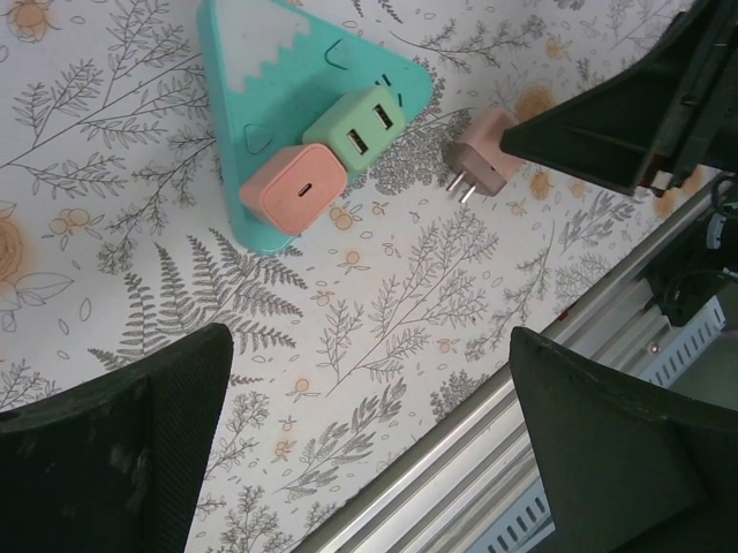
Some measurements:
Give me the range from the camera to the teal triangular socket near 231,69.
about 21.9 cm
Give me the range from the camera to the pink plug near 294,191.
about 20.5 cm
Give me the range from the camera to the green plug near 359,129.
about 21.0 cm
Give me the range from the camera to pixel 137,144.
about 24.8 cm
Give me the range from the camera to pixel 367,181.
about 29.9 cm
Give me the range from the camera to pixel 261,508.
about 28.8 cm
